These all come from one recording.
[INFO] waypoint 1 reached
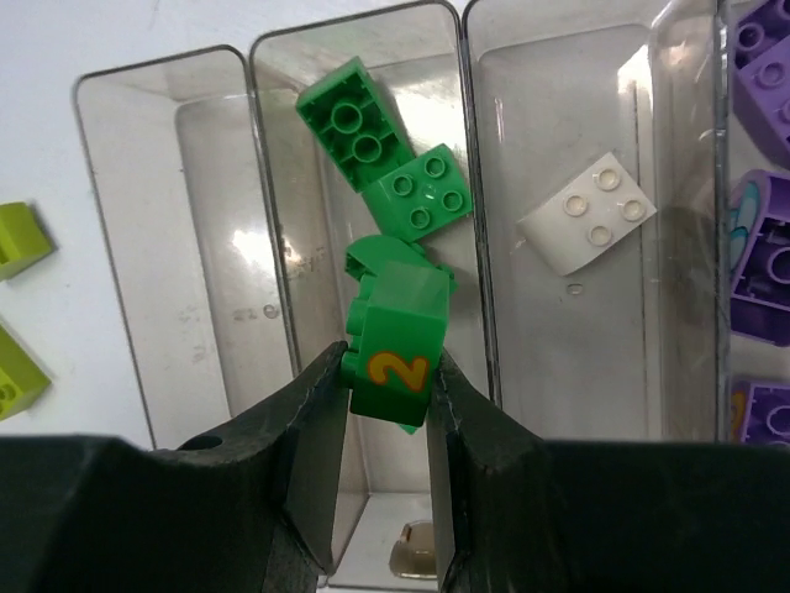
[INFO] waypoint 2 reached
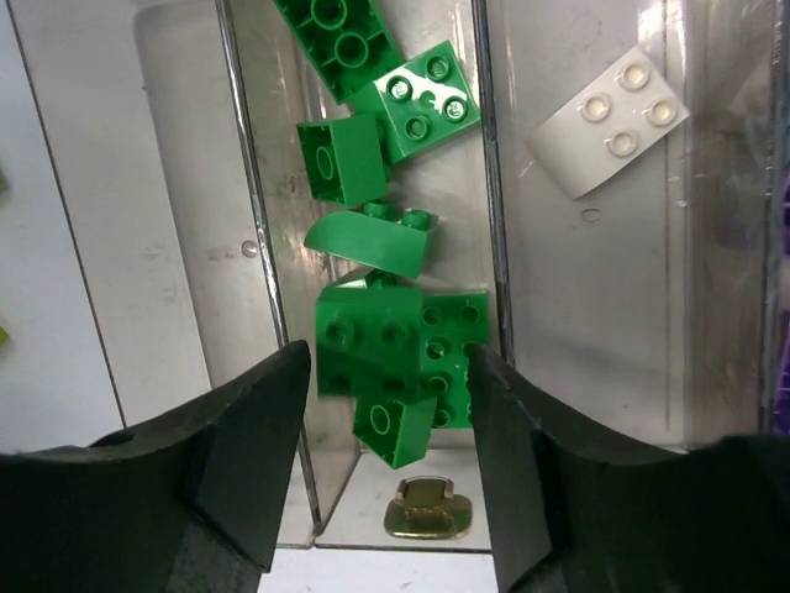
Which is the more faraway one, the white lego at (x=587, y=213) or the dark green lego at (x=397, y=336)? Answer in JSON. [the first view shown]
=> {"value": "white lego"}
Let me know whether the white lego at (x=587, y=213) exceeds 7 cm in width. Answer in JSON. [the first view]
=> {"value": false}
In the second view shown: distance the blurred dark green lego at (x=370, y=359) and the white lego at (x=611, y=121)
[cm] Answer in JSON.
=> {"value_cm": 12.1}
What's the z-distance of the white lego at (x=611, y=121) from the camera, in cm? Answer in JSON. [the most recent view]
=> {"value_cm": 17.4}
